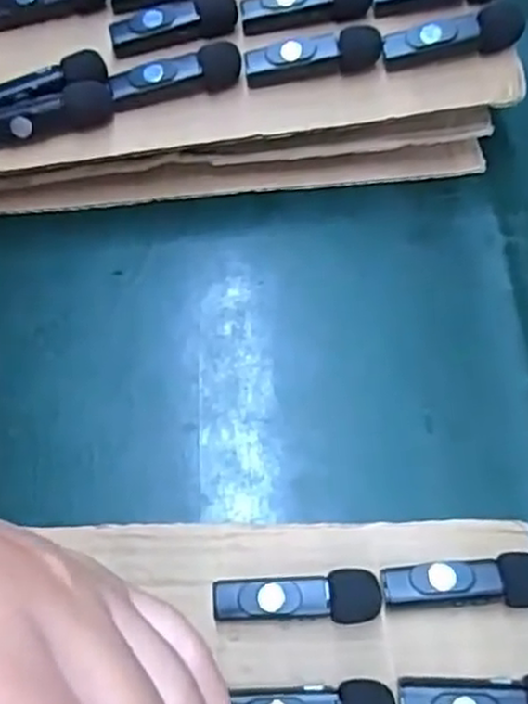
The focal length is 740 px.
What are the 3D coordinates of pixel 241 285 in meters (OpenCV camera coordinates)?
(-0.012, -0.033, 0.365)

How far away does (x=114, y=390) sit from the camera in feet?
1.120

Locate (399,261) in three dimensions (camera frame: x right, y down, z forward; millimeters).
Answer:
(66, -45, 364)

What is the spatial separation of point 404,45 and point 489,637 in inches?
10.35

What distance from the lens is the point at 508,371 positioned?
341 mm

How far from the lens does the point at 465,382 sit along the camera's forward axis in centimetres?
33.8

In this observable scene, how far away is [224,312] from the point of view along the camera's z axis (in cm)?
35.8

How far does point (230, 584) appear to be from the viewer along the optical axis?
29.0 cm

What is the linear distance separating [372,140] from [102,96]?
0.438ft

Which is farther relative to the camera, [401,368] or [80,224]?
[80,224]

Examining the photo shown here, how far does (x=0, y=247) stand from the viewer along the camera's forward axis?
376 millimetres

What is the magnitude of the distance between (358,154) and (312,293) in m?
0.076

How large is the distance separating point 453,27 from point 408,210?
86 mm

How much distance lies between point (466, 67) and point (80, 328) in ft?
0.732

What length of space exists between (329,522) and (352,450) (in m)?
0.033

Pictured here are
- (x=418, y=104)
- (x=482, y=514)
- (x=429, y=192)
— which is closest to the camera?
(x=482, y=514)

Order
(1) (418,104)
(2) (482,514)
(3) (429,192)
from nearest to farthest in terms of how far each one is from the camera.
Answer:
(2) (482,514) < (1) (418,104) < (3) (429,192)

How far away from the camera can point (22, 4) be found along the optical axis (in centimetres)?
36.9

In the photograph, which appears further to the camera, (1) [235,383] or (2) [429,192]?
(2) [429,192]

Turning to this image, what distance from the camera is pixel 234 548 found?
0.995 ft

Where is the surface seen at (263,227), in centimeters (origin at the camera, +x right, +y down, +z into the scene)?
(-0.1, -6.4, 37.9)

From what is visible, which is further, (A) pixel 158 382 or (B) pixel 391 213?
(B) pixel 391 213

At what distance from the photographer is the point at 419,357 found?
0.344 metres
